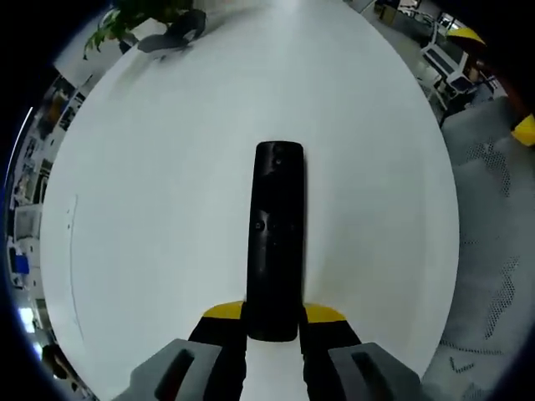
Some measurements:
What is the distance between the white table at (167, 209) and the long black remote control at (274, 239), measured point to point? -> About 0.110 meters.
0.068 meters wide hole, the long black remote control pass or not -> Yes.
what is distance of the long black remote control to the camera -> About 0.113 meters.
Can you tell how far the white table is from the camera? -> About 0.147 meters.
